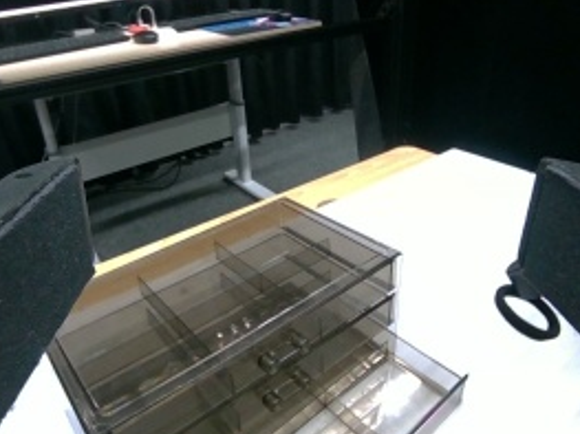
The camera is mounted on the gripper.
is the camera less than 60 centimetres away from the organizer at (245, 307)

Yes

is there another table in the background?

yes, with metal legs

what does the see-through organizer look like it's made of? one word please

plastic

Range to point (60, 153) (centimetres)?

175 centimetres

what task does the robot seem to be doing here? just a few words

opening or closing a drawer

